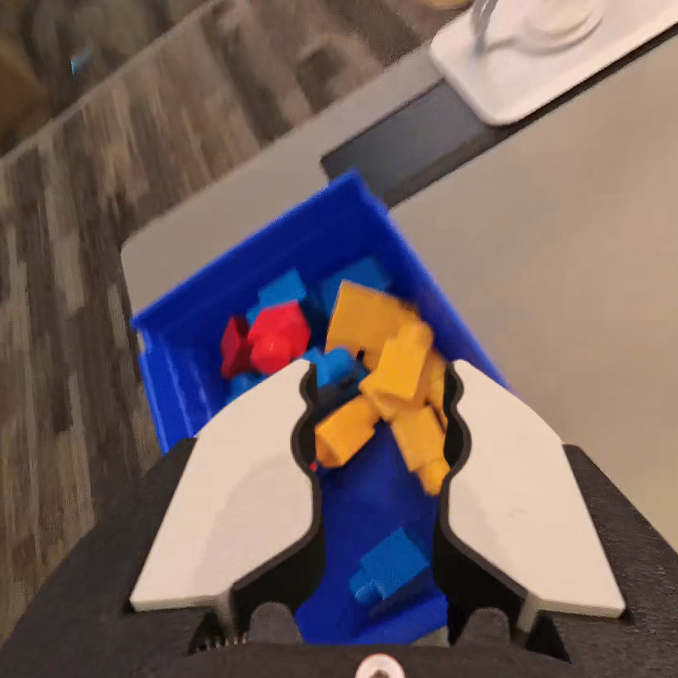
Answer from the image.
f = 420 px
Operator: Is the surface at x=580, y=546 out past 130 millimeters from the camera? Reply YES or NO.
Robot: NO
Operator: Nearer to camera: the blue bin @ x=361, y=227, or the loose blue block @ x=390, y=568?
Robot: loose blue block
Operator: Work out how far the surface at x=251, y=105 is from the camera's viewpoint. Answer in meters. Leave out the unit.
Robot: 1.905
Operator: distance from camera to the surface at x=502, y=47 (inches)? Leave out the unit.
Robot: 17.8
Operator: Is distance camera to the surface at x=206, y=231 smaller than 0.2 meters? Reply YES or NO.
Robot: NO
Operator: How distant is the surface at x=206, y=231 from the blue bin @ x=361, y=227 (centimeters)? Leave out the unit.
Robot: 23.9
